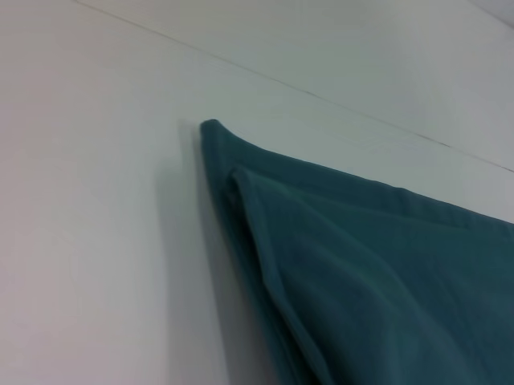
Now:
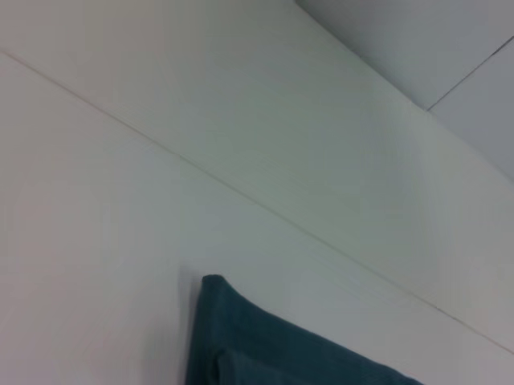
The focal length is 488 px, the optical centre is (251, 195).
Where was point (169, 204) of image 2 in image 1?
[155, 68]
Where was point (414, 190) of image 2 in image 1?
[391, 34]
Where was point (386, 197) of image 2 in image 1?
[364, 44]
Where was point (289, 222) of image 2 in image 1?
[271, 74]
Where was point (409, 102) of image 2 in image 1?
out of view
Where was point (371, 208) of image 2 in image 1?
[349, 55]
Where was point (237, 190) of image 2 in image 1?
[216, 50]
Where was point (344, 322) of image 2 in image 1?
[336, 152]
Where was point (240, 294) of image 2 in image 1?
[236, 136]
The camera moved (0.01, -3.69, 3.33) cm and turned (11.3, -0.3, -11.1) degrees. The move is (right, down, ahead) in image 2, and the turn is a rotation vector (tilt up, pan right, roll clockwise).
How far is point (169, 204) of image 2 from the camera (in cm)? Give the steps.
Same point in image 1: (155, 68)
Lens distortion: small
Corrected for the turn = (155, 68) rotated by (-11.3, 0.3, 11.1) degrees = (177, 151)
Parallax in y = 151 - 204 = -53 px
Pixels from centre = 151 - 195 = -44 px
Depth = (focal length * move down - pixels from centre * move ahead) / parallax = (488 * (-3.69) - (-44) * 3.33) / (-53) = (-1800.72 - (-146.52)) / (-53) = -1654.2 / (-53) = 31.2 cm
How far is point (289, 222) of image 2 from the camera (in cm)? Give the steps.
Same point in image 1: (271, 74)
Lens distortion: small
Corrected for the turn = (271, 74) rotated by (-11.3, 0.3, 11.1) degrees = (286, 178)
Parallax in y = 178 - 222 = -44 px
Pixels from centre = 178 - 195 = -17 px
Depth = (focal length * move down - pixels from centre * move ahead) / parallax = (488 * (-3.69) - (-17) * 3.33) / (-44) = (-1800.72 - (-56.61)) / (-44) = -1744.11 / (-44) = 39.6 cm
